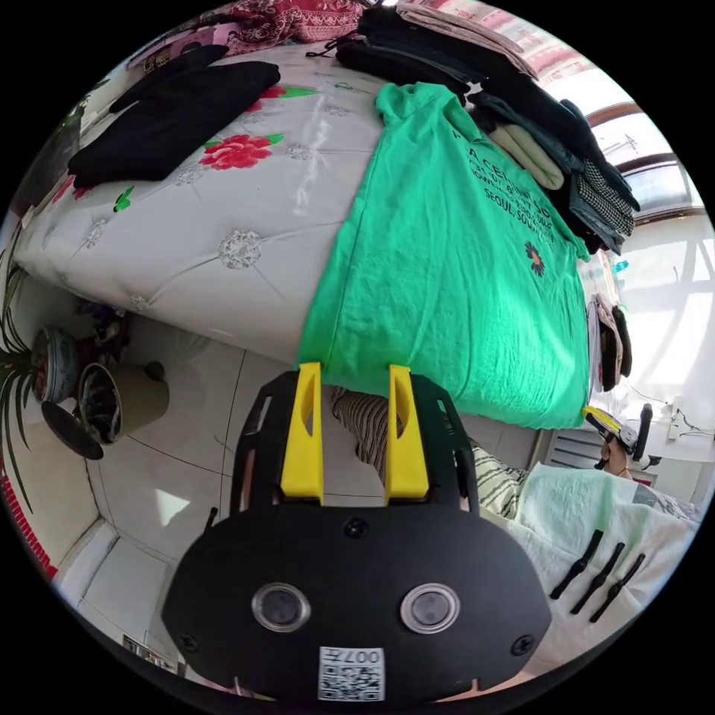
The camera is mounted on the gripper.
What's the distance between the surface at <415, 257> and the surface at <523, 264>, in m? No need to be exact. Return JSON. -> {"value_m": 0.22}
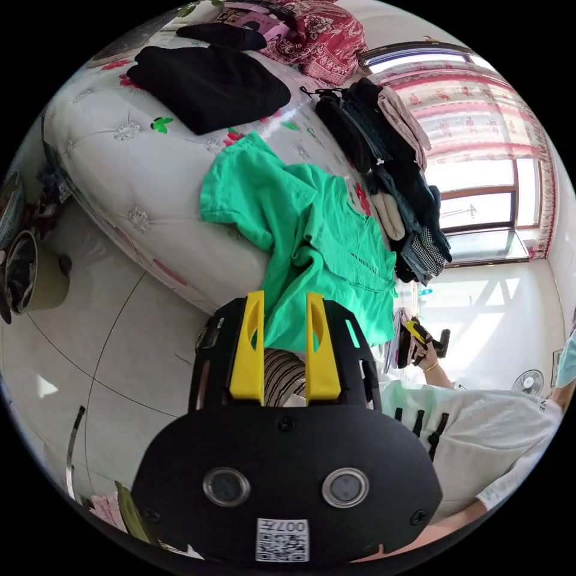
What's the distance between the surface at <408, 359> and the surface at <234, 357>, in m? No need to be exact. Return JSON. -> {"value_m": 1.20}
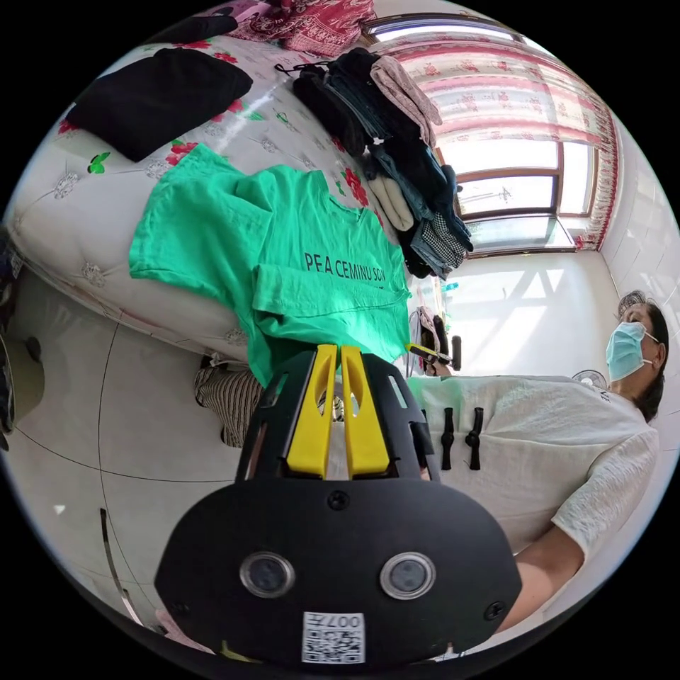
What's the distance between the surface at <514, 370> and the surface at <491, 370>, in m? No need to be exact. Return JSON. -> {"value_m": 0.27}
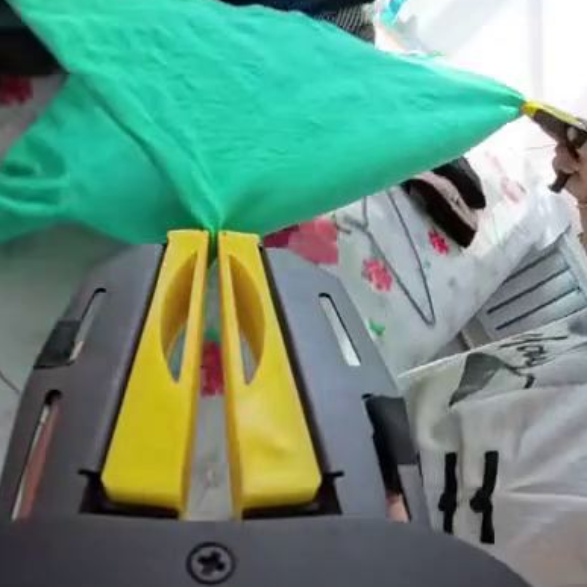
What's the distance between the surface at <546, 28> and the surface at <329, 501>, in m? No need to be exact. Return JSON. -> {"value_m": 2.54}
